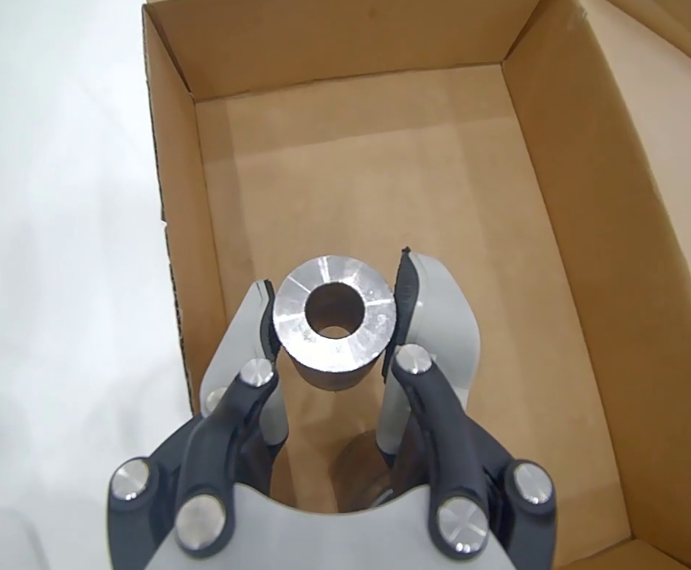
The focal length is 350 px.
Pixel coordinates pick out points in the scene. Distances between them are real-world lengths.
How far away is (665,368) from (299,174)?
8.38 inches

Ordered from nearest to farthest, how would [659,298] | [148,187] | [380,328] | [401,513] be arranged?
[401,513]
[380,328]
[659,298]
[148,187]

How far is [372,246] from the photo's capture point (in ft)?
0.657

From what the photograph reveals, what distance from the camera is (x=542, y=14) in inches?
7.23

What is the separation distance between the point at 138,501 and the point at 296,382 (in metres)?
0.122

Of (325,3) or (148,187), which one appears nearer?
(325,3)

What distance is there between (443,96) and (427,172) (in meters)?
0.054

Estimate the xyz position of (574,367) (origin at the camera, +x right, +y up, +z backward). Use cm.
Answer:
(13.2, -4.8, -19.8)

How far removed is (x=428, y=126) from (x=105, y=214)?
0.198 m

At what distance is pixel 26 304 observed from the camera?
18.6 centimetres

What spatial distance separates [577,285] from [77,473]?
0.291 metres

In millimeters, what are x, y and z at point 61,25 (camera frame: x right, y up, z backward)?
(-186, 170, -213)

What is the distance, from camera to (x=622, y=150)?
6.24 inches

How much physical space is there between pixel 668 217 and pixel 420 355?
5.68 inches

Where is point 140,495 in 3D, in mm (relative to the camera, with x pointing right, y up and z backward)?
(-40, -40, -66)

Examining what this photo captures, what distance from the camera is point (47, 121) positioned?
0.203m

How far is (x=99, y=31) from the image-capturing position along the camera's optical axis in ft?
0.701

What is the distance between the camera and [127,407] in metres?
0.182

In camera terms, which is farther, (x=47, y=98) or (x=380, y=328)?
(x=47, y=98)

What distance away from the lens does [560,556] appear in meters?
0.181

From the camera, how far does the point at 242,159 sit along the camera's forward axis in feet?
0.662

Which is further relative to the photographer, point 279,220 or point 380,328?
point 279,220

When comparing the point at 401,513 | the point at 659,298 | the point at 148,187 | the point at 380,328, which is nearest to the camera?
the point at 401,513
